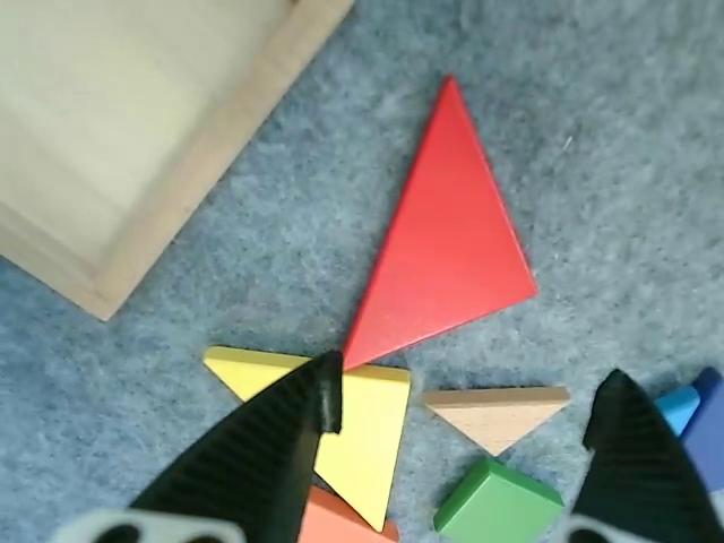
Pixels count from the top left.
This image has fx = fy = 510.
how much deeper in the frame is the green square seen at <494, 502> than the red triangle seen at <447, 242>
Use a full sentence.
Compared with the red triangle seen at <447, 242>, the green square seen at <494, 502> is farther from the lens by 1.5 inches.
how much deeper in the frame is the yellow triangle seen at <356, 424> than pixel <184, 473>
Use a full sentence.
Compared with pixel <184, 473>, the yellow triangle seen at <356, 424> is farther from the lens by 3.7 inches.
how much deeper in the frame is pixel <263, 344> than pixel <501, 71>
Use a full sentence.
Compared with pixel <501, 71>, pixel <263, 344> is farther from the lens by 1.3 inches.
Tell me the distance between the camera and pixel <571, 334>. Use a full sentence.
The photo places pixel <571, 334> at a depth of 6.7 inches.
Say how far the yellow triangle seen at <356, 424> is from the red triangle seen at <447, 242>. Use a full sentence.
The Euclidean distance from the yellow triangle seen at <356, 424> to the red triangle seen at <447, 242> measures 2.8 inches.
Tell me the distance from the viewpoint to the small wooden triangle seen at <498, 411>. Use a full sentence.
The estimated depth of the small wooden triangle seen at <498, 411> from the camera is 6.7 inches.
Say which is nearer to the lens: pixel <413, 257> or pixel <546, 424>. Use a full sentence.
Of pixel <546, 424> and pixel <413, 257>, the one nearer the lens is pixel <413, 257>.
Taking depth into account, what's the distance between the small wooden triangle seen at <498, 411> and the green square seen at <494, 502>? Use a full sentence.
The actual distance between the small wooden triangle seen at <498, 411> and the green square seen at <494, 502> is close to 1.7 inches.
